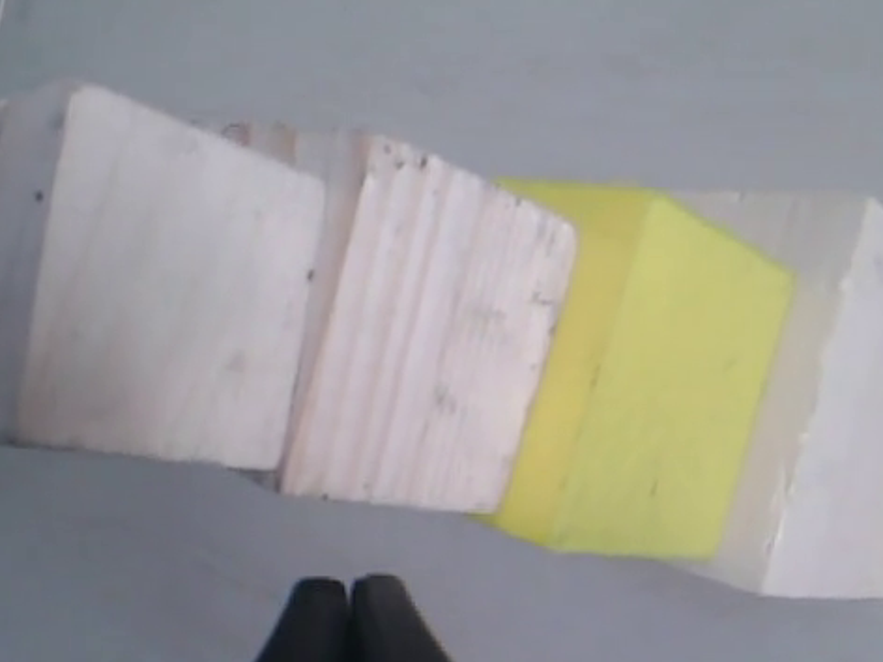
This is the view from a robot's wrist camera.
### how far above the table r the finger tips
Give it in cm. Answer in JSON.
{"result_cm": 18}

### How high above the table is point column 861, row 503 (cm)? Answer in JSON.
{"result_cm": 4}

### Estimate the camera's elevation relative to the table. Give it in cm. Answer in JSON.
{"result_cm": 27}

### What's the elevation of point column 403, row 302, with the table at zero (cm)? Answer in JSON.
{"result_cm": 18}

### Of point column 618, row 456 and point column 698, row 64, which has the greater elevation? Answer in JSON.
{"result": "point column 618, row 456"}

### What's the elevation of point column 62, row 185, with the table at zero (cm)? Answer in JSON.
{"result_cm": 22}

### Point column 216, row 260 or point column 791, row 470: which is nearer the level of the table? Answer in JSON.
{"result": "point column 791, row 470"}

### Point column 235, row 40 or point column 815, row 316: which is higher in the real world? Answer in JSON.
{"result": "point column 815, row 316"}

